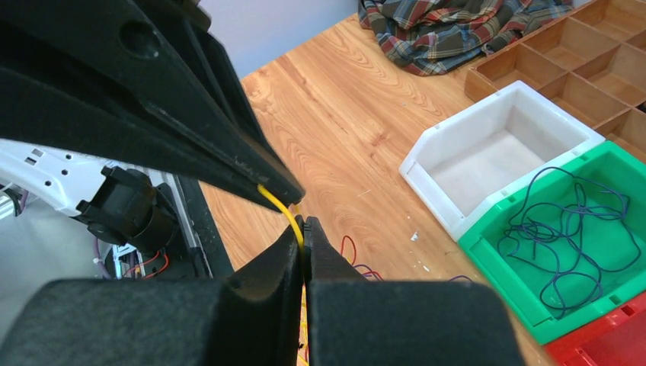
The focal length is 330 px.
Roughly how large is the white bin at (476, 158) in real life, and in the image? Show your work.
Real size ≈ 18.6 cm
Edges: (421, 198), (557, 107)
Size in pixels = √((557 - 421)² + (198 - 107)²) = 164 px
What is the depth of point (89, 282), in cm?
3.3
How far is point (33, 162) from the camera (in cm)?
33.5
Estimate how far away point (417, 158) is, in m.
0.422
